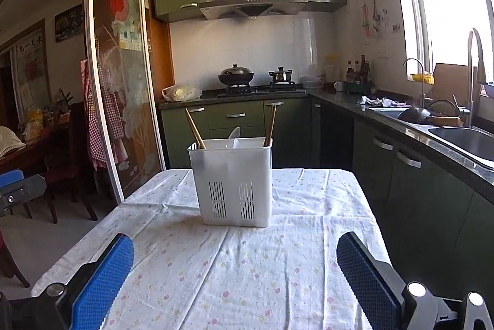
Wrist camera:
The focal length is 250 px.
[request] In the real world, how wide is the white utensil holder? Tell me briefly.
[reply] Looks like 13.8cm.
[request] Identify whichever of the floral tablecloth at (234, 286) and the white utensil holder lies farther from the camera. Tell me briefly.
[reply] The white utensil holder sits farther back.
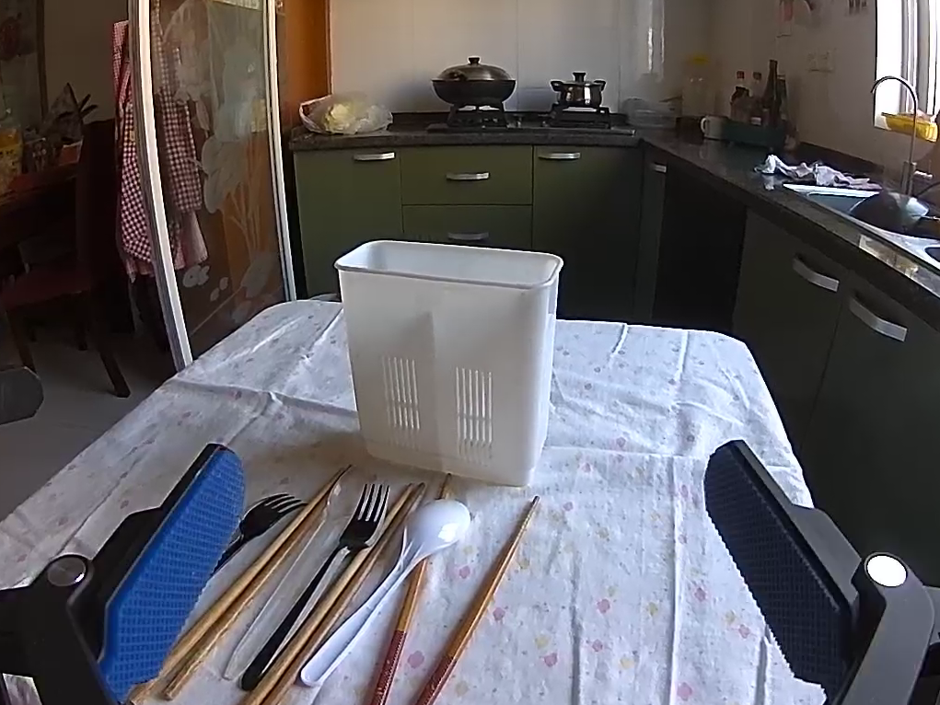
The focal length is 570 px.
[request] In the real world, how wide is the white slotted utensil holder? Tell me briefly.
[reply] Looks like 14.1cm.
[request] Identify whichever of the cloth-covered table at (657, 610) and the white slotted utensil holder lies farther from the camera. Tell me briefly.
[reply] The white slotted utensil holder sits farther back.
